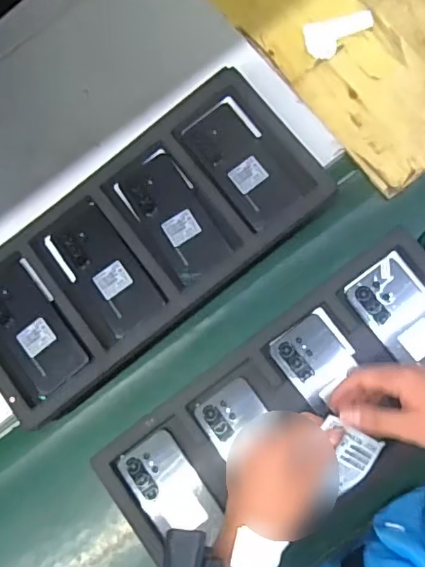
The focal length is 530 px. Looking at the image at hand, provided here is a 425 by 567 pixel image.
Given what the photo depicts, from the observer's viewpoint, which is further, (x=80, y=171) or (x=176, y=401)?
(x=80, y=171)

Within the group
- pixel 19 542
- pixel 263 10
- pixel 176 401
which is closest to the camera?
pixel 176 401

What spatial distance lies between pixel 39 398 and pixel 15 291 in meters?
0.143

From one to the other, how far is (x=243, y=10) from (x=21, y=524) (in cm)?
83.1

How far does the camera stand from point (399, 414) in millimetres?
461

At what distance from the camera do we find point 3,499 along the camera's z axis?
73.9 cm

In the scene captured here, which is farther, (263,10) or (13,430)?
(263,10)

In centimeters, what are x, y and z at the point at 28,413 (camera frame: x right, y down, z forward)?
(-22.6, 16.1, 65.2)

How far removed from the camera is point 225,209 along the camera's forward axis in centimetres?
68.1

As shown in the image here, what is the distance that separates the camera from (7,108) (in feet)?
2.821

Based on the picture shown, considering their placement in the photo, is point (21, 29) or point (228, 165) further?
point (21, 29)

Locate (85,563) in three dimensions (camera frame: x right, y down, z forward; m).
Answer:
(-0.174, 0.387, 0.708)

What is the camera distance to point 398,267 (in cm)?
64.9

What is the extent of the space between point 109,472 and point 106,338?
16.4cm

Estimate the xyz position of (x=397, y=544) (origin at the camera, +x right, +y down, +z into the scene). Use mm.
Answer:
(179, 254, 483)

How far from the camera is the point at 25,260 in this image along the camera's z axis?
2.304 feet

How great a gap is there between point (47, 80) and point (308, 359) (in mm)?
596

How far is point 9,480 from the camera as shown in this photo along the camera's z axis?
740 mm

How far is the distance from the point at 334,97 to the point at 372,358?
39.6cm

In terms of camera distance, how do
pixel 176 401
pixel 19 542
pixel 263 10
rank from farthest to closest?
pixel 263 10 > pixel 19 542 > pixel 176 401

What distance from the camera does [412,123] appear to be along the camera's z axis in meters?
0.762

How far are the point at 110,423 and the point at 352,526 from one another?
36.6cm

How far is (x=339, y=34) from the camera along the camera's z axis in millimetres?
812
